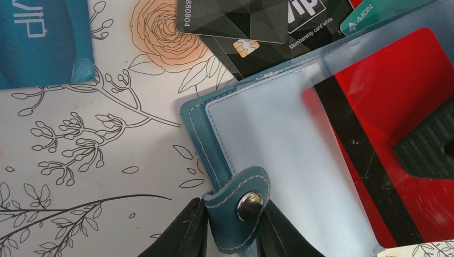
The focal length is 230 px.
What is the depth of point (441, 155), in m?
0.09
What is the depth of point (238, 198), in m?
0.08
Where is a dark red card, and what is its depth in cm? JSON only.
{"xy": [380, 96], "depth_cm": 10.2}
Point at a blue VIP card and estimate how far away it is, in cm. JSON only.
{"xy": [46, 48], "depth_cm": 9.9}
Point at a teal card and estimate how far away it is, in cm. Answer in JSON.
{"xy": [374, 10], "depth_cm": 11.9}
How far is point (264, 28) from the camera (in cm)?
11.2
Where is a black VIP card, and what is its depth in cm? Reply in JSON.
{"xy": [232, 19], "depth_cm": 11.0}
